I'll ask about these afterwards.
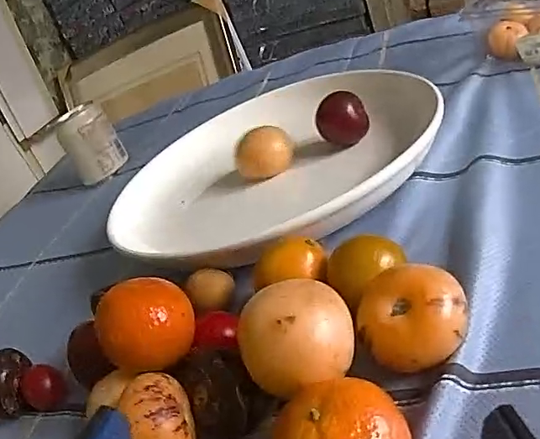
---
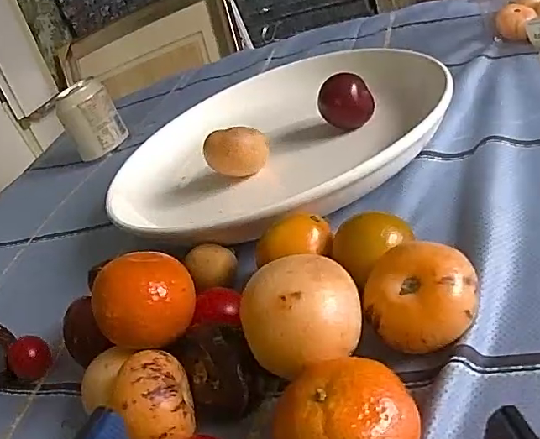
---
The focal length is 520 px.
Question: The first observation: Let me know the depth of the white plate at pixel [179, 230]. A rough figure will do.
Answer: 15 inches

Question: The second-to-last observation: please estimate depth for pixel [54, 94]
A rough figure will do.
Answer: 65 inches

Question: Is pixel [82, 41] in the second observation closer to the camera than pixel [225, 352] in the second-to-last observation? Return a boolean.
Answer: false

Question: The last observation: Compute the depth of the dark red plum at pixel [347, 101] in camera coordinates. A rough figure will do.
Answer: 14 inches

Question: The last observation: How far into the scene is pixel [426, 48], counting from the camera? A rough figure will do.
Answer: 19 inches

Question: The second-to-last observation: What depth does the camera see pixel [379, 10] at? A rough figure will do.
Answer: 52 inches

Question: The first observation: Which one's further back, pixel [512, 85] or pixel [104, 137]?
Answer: pixel [104, 137]

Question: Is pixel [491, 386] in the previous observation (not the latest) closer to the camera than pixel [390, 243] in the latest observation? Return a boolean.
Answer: true

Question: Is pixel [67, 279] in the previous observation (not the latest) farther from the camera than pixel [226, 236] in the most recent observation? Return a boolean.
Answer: true

